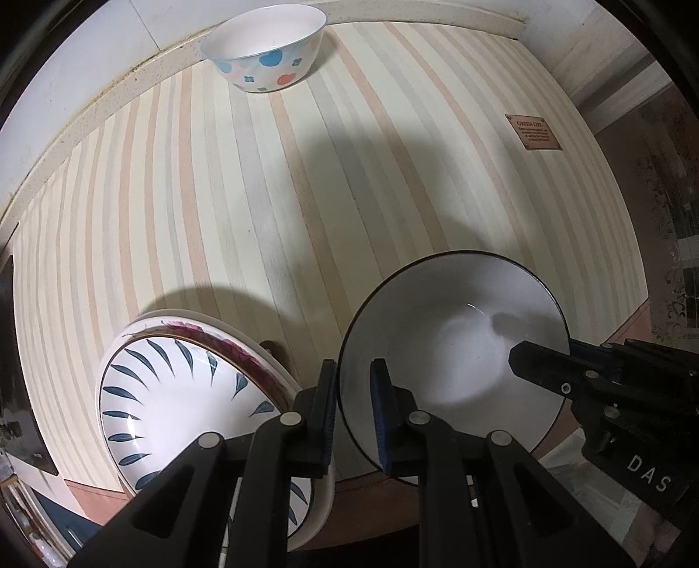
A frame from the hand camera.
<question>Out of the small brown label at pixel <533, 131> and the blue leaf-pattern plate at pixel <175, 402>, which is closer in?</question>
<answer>blue leaf-pattern plate</answer>
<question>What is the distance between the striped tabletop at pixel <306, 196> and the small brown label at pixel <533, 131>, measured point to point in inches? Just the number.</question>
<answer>10.8</answer>
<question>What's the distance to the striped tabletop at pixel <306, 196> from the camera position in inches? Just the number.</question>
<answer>7.8</answer>
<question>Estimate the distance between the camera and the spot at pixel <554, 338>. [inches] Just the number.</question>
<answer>4.3</answer>
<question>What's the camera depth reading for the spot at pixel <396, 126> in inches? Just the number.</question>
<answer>8.1</answer>
